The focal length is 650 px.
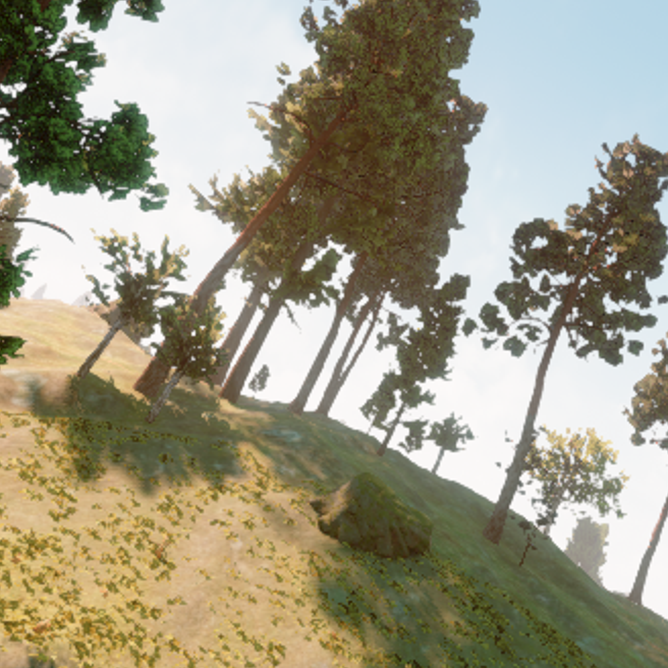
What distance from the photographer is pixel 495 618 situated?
111 feet

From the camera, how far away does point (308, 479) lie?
39452 millimetres

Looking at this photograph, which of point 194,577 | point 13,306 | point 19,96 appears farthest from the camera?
point 13,306

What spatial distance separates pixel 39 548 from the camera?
1034 inches

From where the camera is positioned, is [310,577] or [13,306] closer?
[310,577]

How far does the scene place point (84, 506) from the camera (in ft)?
98.8

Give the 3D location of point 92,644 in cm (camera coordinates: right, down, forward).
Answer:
(-731, 923, 2278)

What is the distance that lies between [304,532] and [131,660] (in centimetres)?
1191

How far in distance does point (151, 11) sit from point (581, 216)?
4680cm

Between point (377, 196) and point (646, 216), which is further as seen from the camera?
point (377, 196)

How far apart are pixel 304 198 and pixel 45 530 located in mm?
49420

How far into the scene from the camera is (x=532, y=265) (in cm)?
5240

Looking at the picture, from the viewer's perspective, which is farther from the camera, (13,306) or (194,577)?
(13,306)

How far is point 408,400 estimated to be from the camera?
52742 millimetres

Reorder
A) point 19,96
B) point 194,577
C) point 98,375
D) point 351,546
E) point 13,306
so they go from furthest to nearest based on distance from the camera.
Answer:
point 13,306
point 98,375
point 351,546
point 194,577
point 19,96

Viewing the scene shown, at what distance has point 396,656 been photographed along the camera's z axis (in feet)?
95.1

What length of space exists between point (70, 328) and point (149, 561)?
122ft

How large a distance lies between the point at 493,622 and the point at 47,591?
19.9 meters

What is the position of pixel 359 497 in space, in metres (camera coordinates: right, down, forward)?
(1.45, 7.88, 34.88)

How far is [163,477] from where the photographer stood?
34.2 metres

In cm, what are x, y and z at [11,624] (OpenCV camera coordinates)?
(-947, 828, 2205)

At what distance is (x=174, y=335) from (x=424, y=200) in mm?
29076

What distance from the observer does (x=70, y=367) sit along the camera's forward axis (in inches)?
1805
